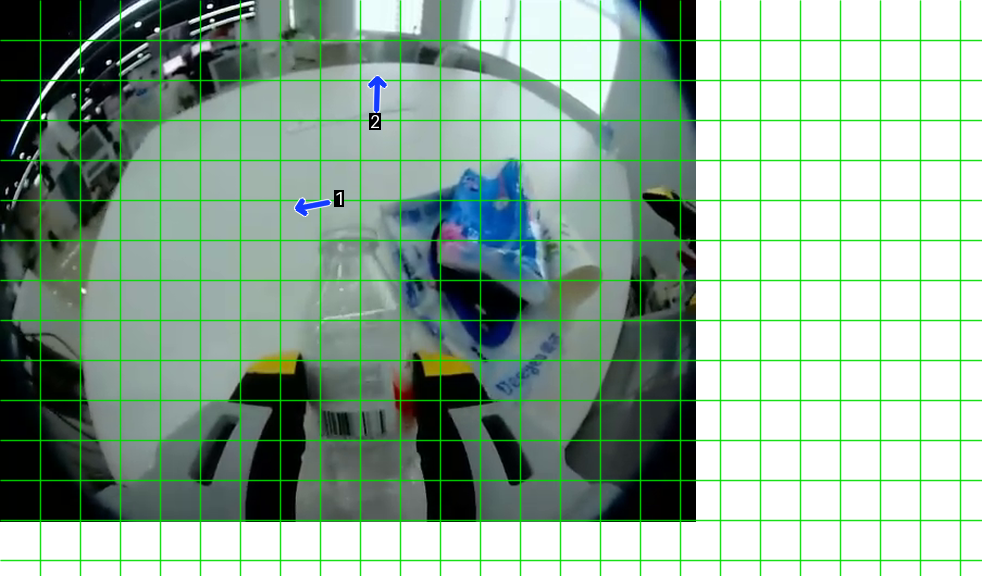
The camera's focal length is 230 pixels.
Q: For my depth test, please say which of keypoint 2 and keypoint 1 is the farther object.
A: keypoint 2
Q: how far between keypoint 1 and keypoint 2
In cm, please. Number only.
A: 64.2
